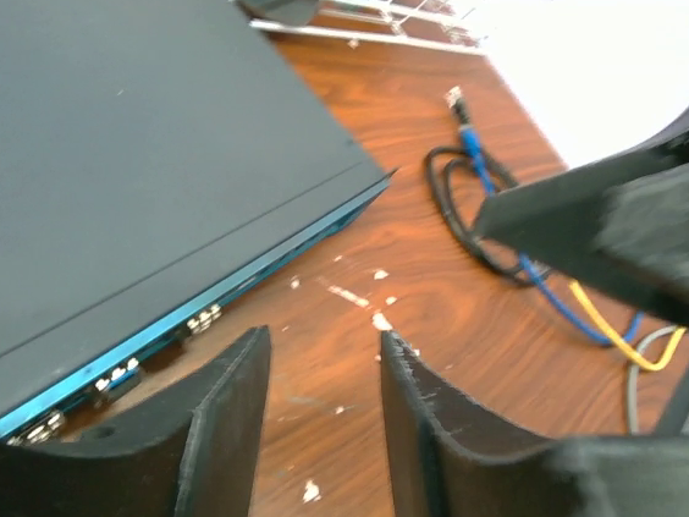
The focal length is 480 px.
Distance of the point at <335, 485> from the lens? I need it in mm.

It's about 221 millimeters away.

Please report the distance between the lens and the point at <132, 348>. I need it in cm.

16.3 centimeters or so.

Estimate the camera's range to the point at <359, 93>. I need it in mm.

That's 405 millimeters.

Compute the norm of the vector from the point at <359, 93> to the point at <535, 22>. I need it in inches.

My estimate is 14.6 inches.

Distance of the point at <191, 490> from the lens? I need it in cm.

It's 7.3 centimeters away.

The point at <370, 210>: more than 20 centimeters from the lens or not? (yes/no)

yes

